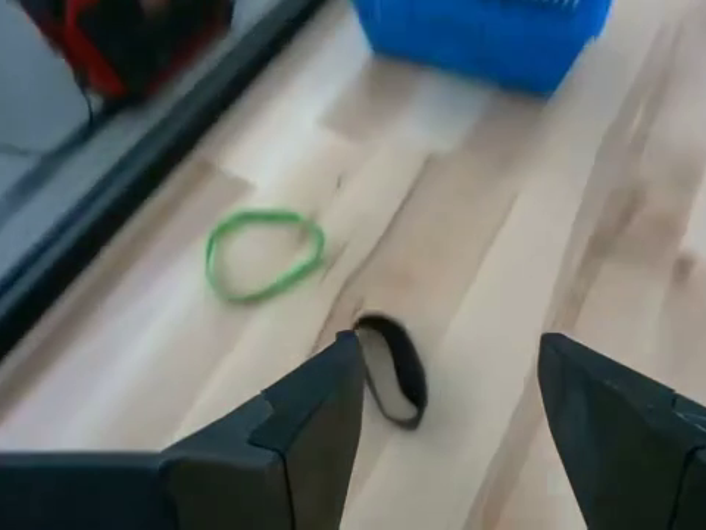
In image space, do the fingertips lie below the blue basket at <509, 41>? yes
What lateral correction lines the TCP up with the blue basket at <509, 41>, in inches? 1.7 inches right
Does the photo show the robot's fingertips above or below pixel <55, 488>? above
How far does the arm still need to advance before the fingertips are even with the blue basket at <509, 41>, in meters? 0.193 meters
